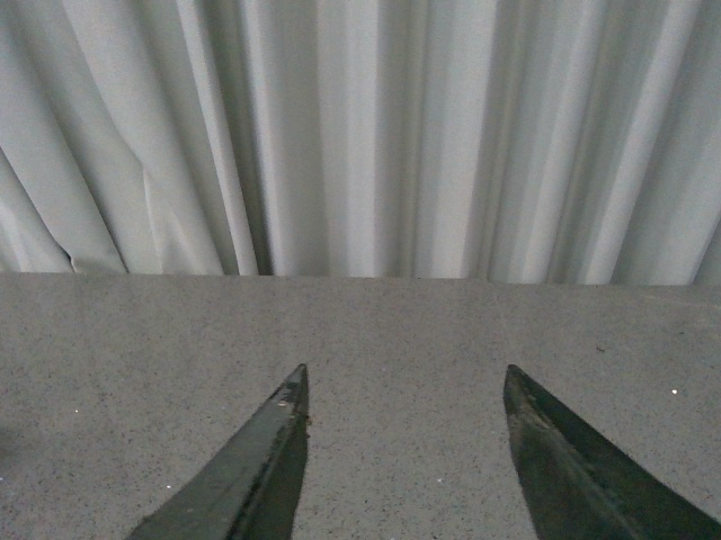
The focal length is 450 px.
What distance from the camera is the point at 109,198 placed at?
65.2 centimetres

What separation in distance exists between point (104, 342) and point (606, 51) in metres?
0.713

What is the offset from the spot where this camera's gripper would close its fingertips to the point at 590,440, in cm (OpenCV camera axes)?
(2.9, 0.4, -2.9)

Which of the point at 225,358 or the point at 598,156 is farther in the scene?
the point at 598,156

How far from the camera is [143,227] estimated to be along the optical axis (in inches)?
26.53

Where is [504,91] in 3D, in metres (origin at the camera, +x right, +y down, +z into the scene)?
(0.185, -0.238, 0.576)

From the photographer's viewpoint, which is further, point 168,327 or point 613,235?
point 613,235

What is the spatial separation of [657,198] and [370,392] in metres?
0.502

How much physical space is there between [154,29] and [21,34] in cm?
15.5

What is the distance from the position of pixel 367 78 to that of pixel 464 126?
0.137 metres

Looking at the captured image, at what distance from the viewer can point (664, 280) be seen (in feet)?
2.227

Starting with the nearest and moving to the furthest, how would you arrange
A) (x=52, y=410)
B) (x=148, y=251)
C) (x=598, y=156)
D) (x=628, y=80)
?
(x=52, y=410) → (x=628, y=80) → (x=598, y=156) → (x=148, y=251)

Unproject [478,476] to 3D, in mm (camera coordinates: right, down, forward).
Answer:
(103, 176, 391)

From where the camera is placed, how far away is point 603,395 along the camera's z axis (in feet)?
1.552

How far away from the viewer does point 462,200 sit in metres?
0.626

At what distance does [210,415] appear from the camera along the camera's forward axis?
451 mm

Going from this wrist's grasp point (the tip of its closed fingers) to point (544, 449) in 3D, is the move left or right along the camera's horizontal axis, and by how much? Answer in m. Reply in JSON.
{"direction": "right", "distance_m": 0.025}

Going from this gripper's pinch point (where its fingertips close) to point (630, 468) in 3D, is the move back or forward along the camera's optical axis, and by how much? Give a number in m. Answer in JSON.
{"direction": "back", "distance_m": 0.034}

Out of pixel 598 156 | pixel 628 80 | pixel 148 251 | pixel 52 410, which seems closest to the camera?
pixel 52 410

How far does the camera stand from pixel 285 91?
56.6cm

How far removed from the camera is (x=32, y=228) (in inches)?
25.60

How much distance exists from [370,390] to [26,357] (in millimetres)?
413

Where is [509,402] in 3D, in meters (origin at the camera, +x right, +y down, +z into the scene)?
(0.031, 0.027, 0.094)

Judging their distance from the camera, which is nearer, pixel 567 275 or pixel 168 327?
pixel 168 327

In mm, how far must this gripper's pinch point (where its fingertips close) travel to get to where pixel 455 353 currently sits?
450

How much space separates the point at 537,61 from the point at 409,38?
16.2 cm

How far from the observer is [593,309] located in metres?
0.613
